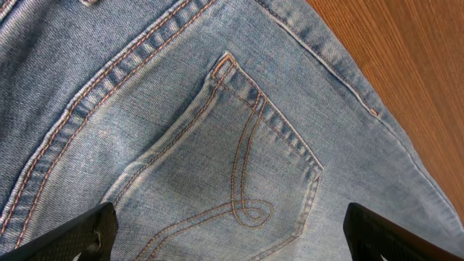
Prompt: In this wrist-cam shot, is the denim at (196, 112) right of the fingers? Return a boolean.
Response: False

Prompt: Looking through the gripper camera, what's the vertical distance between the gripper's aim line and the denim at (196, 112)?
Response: 25mm up.

